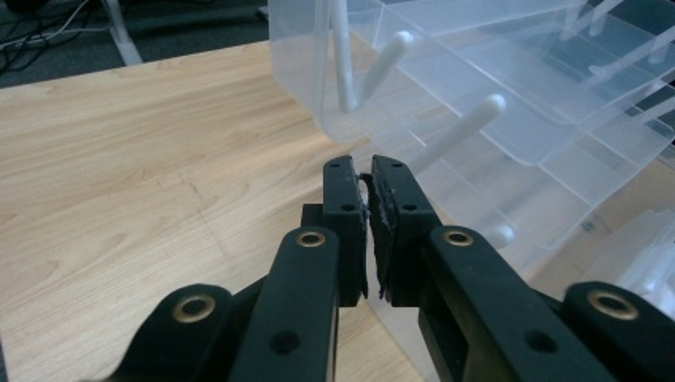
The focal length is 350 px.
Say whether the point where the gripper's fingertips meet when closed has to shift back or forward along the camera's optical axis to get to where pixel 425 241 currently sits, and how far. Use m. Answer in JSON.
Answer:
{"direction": "back", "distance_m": 0.031}

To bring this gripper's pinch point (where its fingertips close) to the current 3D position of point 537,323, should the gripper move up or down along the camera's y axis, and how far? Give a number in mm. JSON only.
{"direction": "down", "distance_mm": 19}

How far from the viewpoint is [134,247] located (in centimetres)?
29.0

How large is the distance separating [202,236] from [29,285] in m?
0.126

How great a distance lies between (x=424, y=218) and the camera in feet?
0.269

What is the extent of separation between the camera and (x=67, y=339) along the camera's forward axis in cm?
24.0

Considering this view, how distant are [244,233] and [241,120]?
6.21 inches

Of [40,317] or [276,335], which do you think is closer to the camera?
[276,335]

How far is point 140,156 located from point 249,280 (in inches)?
7.06

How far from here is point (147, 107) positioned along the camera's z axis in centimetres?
39.7

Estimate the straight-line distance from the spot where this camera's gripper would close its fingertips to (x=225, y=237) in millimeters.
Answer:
231

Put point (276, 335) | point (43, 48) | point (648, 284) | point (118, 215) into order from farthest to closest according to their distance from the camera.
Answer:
point (43, 48)
point (118, 215)
point (648, 284)
point (276, 335)

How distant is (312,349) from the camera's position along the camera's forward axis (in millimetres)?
50

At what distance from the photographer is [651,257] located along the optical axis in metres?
0.252

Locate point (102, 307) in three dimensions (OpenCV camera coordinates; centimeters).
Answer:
(-17.5, 8.7, 25.6)

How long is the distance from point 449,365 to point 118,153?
38.0 cm

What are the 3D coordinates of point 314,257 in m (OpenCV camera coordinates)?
(-0.005, 0.013, 0.070)

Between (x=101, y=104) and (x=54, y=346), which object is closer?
(x=54, y=346)

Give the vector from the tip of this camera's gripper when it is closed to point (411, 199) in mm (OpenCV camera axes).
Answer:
(9, 0, -24)

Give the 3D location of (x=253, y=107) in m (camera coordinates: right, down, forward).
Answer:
(-0.104, -0.104, 0.430)

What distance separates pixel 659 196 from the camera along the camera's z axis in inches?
17.96

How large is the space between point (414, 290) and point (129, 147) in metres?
0.364

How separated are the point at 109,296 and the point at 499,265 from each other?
0.290 metres

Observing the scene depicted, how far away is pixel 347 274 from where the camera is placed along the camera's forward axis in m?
0.086

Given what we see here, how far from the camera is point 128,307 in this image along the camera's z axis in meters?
0.259

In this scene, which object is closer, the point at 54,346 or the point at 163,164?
the point at 54,346

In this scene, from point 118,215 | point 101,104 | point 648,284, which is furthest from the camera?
point 101,104
